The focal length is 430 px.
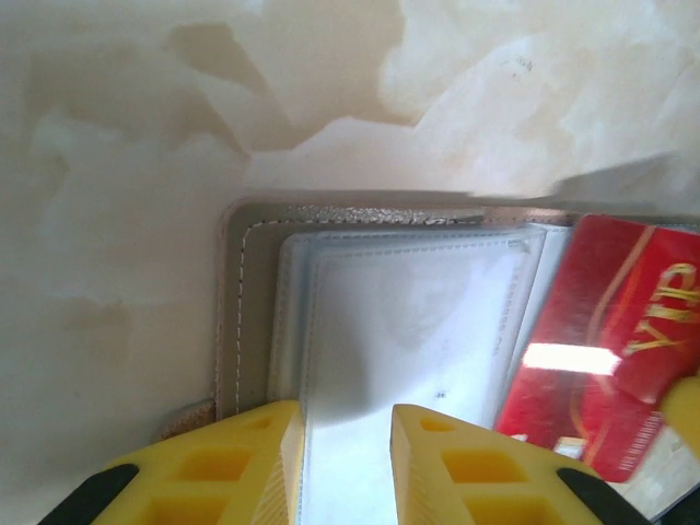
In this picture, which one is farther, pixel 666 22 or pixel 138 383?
pixel 666 22

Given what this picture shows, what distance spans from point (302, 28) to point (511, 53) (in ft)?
0.155

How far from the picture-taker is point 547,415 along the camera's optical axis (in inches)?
5.05

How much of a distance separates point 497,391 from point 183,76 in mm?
110

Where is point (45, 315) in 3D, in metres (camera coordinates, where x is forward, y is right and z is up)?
(0.068, -0.047, -0.008)

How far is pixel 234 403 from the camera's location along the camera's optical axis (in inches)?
3.45

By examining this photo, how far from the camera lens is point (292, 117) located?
7.4 cm

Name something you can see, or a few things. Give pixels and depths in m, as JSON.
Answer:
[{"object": "floppy card holder", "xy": [246, 317], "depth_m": 0.081}]

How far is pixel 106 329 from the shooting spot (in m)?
0.073

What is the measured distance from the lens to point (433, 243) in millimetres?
90

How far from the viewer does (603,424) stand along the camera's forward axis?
0.428 feet

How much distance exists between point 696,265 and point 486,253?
0.207ft

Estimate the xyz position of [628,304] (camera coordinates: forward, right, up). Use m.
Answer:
(0.117, 0.078, -0.011)

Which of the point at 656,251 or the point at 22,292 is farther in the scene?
the point at 656,251

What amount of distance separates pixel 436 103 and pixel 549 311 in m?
0.067

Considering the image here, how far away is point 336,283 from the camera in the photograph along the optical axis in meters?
0.083

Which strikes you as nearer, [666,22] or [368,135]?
[368,135]

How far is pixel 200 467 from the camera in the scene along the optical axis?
71mm
